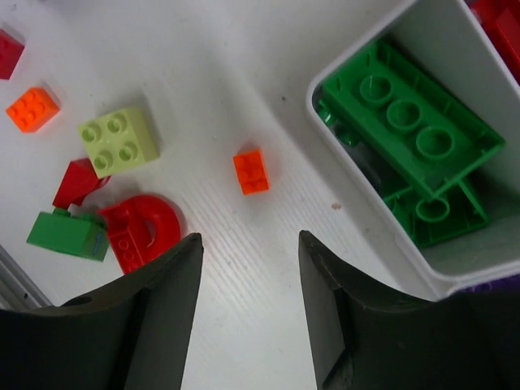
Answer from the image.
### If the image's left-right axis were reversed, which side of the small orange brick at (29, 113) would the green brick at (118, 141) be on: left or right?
left

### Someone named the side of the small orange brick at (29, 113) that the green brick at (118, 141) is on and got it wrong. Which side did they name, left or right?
left

